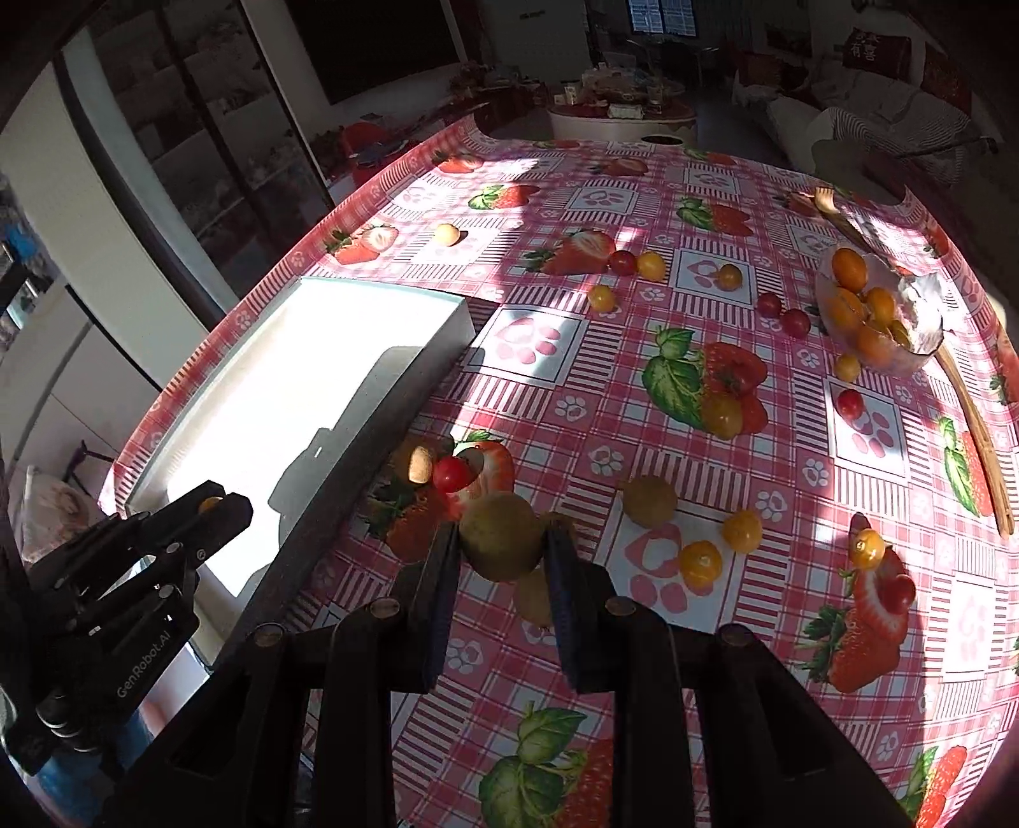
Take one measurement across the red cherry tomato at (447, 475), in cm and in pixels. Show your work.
True size ≈ 2.2 cm
Endpoints: (433, 483), (468, 464)
Apparent size = √((468 − 433)² + (483 − 464)²) = 40 px
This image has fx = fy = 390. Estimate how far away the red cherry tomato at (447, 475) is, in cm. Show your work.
Depth = focal length × true size / apparent size = 390 × 2.2 / 40 = 21.5 cm
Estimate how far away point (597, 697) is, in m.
0.142
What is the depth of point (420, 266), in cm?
35.6
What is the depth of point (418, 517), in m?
0.210
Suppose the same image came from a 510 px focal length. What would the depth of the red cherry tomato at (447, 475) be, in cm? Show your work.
Depth = focal length × true size / apparent size = 510 × 2.2 / 40 = 28.1 cm
